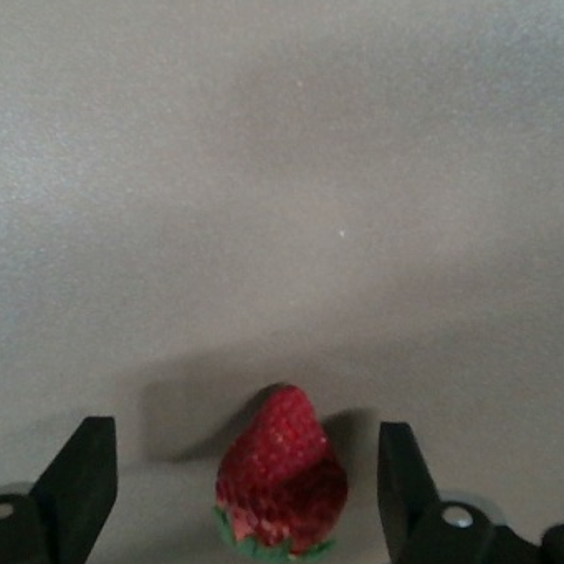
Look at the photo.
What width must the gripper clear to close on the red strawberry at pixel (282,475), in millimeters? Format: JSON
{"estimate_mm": 31}
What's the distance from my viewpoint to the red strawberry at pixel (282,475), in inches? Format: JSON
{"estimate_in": 5.8}
